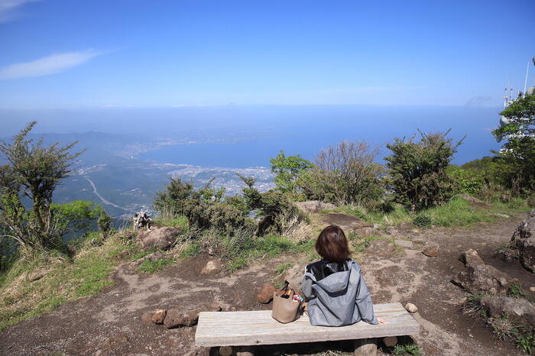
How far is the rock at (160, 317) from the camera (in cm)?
418.4
